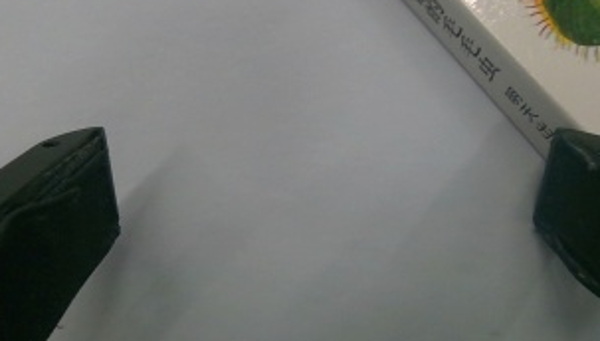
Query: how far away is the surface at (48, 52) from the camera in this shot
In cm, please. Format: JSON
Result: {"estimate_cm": 11.9}
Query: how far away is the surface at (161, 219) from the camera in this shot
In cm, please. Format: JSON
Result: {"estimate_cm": 10.5}
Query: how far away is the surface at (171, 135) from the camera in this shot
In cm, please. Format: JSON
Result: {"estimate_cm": 11.0}
